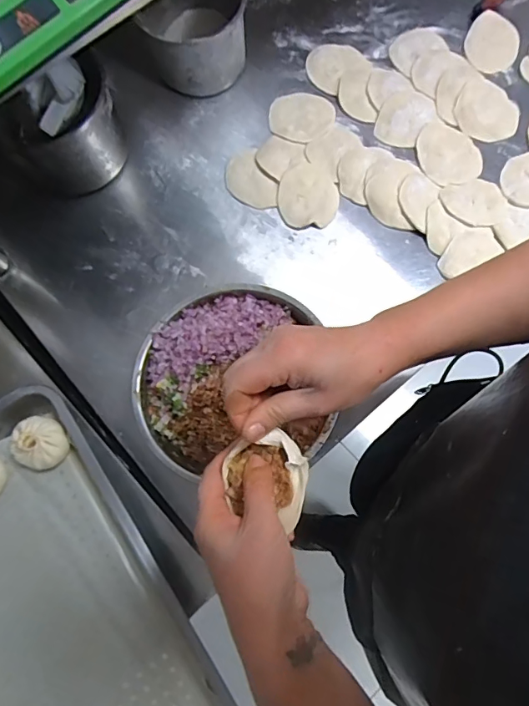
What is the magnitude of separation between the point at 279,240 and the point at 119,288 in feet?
0.78

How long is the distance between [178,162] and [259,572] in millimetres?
631

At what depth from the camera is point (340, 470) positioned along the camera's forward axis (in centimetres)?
133.0

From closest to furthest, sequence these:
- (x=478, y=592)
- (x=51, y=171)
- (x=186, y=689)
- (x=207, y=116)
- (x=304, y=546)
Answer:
(x=478, y=592)
(x=186, y=689)
(x=51, y=171)
(x=207, y=116)
(x=304, y=546)

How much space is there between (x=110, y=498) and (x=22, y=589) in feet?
0.52

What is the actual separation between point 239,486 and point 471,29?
0.80m

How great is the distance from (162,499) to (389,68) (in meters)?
0.74

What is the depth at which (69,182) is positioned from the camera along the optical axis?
0.70 m

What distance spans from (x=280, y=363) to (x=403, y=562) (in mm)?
173

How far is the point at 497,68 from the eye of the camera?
29.38 inches

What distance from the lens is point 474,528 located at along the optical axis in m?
0.26

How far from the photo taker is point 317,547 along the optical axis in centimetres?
126.5

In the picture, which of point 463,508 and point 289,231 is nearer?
point 463,508

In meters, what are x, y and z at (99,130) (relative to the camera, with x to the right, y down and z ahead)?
(-0.222, -0.302, 0.681)

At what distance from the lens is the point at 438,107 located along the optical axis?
0.72 meters

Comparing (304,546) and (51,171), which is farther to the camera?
(304,546)

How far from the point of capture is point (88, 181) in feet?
2.31

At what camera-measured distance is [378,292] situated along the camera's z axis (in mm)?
684

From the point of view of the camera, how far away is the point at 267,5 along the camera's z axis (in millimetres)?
796

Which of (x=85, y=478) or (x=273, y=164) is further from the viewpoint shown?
(x=273, y=164)

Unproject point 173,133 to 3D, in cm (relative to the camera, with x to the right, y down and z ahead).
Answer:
(-13.7, -33.9, 76.3)

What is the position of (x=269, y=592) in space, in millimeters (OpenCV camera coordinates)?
(4, 157, 302)

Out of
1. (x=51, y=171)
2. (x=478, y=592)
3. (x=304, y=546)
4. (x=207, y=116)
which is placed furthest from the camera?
(x=304, y=546)
